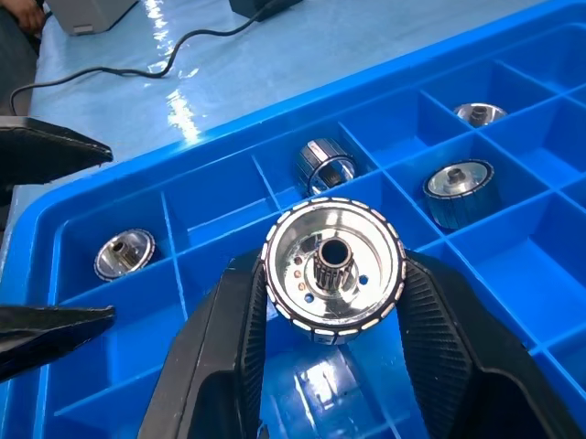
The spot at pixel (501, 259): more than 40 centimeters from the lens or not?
no
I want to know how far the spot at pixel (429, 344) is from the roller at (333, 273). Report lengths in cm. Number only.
2.5
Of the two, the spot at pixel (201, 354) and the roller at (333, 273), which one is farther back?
roller at (333, 273)
